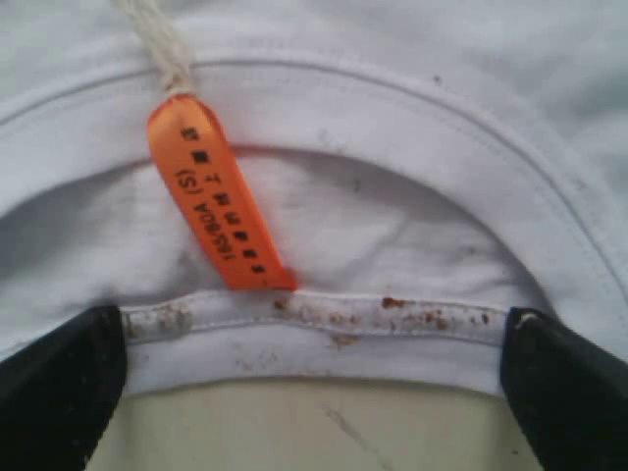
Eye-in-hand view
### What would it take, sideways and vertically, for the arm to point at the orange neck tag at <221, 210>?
Left by 19 millimetres, up by 39 millimetres

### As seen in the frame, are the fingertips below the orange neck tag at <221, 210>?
Yes

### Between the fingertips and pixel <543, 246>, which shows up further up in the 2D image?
Pixel <543, 246>

